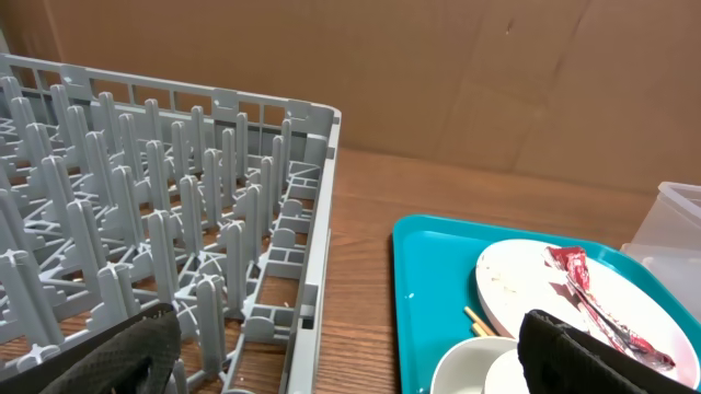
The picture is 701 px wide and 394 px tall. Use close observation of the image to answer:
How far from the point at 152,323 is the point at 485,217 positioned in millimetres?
464

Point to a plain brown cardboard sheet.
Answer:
[494, 76]

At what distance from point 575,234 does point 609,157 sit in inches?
9.18

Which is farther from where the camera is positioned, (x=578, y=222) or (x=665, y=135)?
(x=665, y=135)

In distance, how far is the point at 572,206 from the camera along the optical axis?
0.56m

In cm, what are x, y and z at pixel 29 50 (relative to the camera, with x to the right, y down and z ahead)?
(-48.7, -22.3, 53.3)

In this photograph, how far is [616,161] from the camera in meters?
0.62

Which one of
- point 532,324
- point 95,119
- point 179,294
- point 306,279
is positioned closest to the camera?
point 532,324

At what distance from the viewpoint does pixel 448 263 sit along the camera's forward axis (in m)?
0.38

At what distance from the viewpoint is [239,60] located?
0.54 meters

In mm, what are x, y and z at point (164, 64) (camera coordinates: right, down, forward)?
(-286, -206, 541)

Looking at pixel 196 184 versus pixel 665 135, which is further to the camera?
pixel 665 135

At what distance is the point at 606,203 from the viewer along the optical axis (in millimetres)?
595

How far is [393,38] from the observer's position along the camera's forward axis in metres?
0.52

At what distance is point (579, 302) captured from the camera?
331mm

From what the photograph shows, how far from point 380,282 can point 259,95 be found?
281 millimetres

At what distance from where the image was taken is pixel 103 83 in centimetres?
47.4

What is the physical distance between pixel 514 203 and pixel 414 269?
0.26 meters
